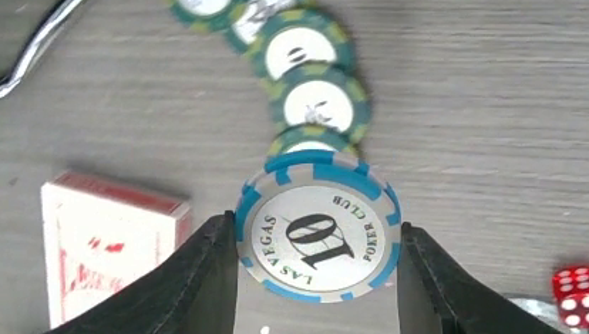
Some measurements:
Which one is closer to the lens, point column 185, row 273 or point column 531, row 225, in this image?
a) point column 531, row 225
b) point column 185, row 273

b

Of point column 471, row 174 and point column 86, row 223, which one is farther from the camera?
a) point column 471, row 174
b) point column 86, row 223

b

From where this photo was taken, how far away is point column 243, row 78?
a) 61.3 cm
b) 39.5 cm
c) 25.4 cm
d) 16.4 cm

c

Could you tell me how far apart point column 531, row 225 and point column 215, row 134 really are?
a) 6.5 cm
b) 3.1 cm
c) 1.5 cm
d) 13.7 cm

d

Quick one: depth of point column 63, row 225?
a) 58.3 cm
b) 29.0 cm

b

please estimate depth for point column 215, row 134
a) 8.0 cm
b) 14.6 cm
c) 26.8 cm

c

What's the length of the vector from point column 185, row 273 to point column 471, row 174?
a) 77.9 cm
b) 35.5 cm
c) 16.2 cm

c

